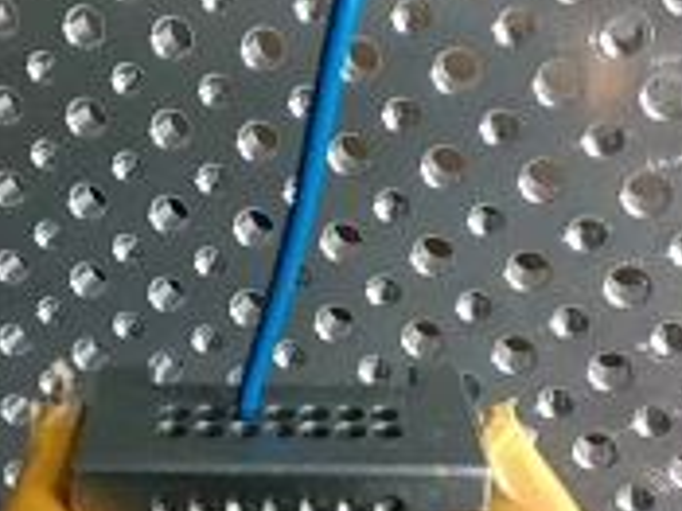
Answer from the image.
Question: depth from camera for point <450, 306>
Roughly is fine.
Answer: 0.26 m

Question: Point <668, 481> or point <668, 40>: which one is nearer the camera?
Answer: point <668, 40>

Question: Which one's nearer, point <200, 216> or point <668, 5>?
Answer: point <668, 5>

